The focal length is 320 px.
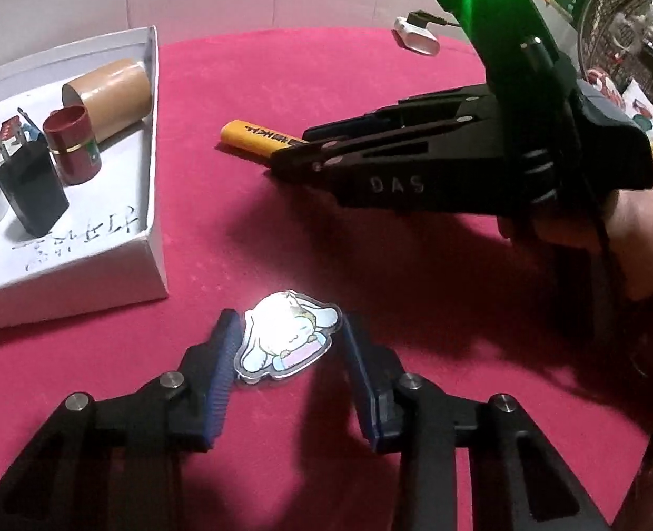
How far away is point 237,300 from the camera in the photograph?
13.3 cm

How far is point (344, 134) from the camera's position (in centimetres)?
17.7

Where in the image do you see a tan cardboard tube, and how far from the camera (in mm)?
[115, 91], 145 mm

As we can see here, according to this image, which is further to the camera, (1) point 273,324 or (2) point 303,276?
(2) point 303,276

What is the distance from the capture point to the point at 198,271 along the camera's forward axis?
0.448ft

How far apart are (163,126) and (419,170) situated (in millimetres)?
186

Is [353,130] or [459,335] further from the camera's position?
[353,130]

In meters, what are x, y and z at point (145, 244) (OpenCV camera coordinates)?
(-0.059, -0.006, 0.094)

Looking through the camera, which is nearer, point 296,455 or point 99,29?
point 296,455

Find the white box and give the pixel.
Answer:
(148, 162)

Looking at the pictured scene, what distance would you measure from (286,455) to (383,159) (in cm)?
10.6

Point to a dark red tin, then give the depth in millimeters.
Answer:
(75, 146), 128 millimeters

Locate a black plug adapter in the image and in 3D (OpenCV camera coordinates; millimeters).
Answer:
[30,196], at (-138, -31, 103)

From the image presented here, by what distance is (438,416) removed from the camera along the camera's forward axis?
6.7 centimetres

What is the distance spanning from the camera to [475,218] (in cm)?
19.3

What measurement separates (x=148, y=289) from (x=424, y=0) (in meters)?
0.662

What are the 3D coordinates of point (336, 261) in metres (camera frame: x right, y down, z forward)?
(0.005, -0.002, 0.154)

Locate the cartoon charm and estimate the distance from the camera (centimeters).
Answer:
(288, 335), 11.3 centimeters

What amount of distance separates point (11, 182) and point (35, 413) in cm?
10.3

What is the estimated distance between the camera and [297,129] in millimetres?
212

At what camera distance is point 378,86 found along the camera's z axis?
28.4 centimetres

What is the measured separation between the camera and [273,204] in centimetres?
16.7
